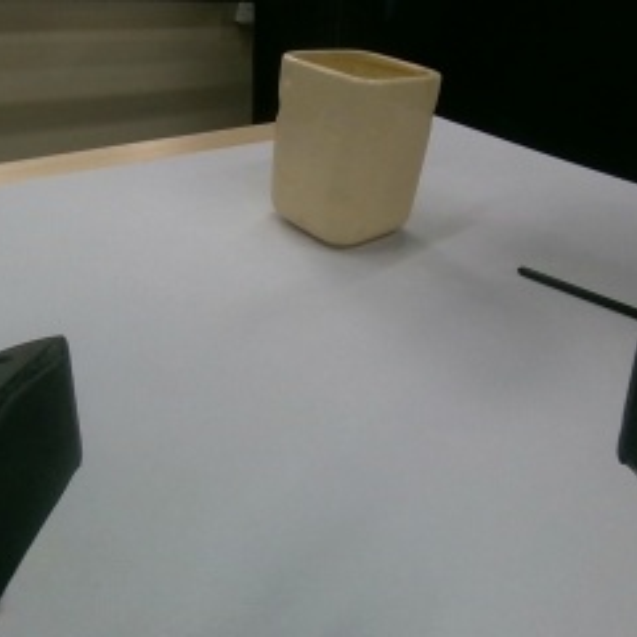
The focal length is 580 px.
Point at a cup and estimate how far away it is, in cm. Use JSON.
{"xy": [356, 94], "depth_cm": 33.0}
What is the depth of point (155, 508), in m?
0.205
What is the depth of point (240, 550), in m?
0.194
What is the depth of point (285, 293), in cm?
33.6
